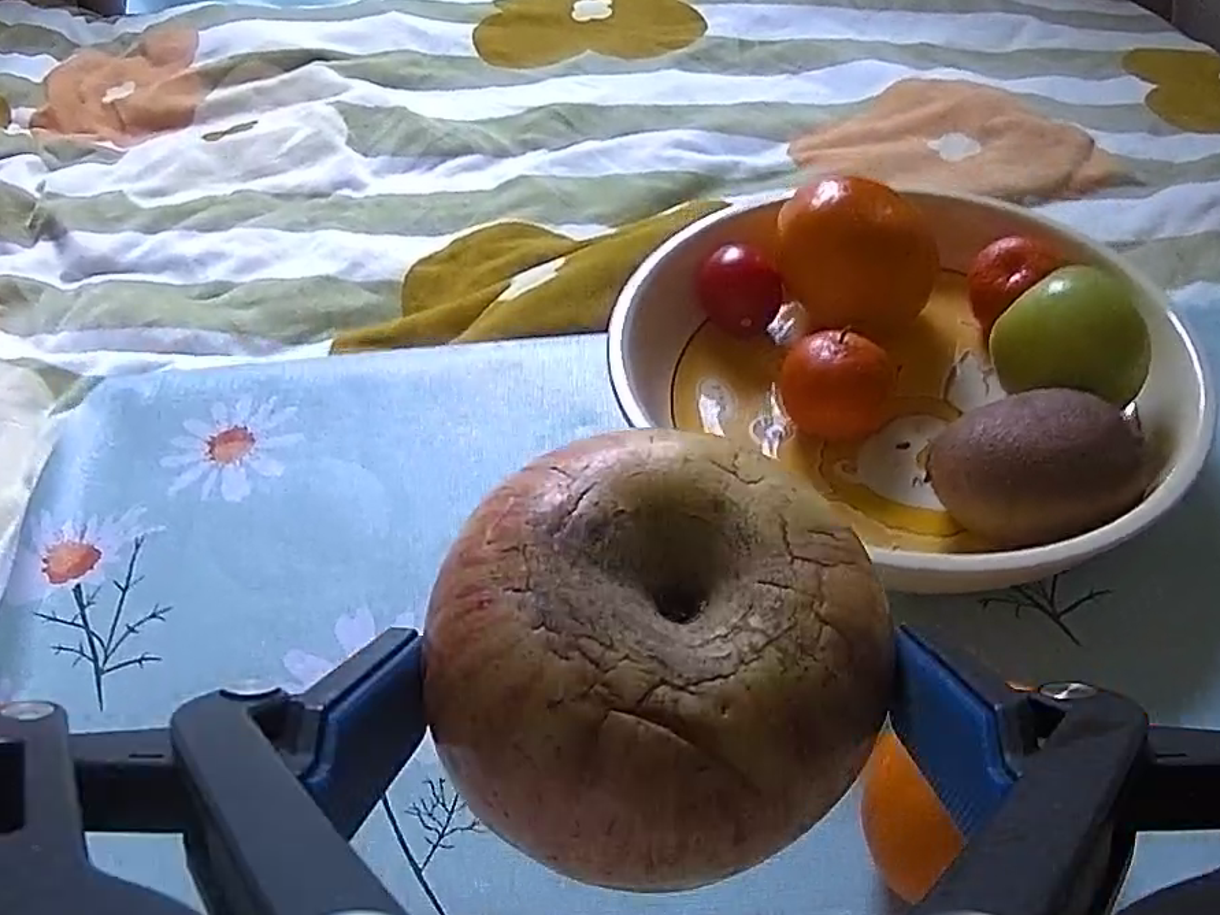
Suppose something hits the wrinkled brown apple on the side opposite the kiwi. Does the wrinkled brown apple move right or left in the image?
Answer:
right
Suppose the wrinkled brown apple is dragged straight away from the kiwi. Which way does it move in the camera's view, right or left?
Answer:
left
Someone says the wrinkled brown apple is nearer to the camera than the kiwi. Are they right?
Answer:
yes
